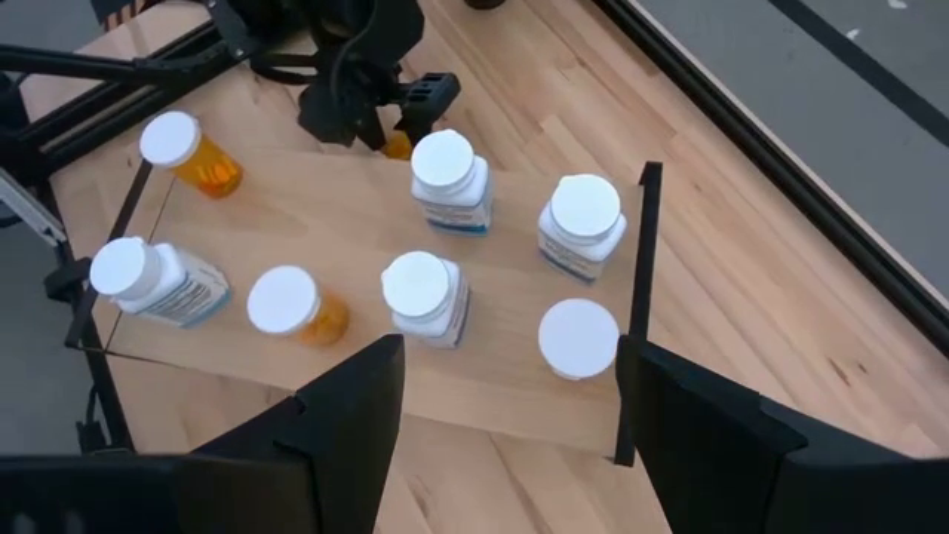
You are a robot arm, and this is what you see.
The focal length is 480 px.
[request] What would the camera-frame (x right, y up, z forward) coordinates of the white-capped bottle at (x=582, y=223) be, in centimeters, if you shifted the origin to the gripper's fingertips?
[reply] [5.3, 4.5, 16.5]
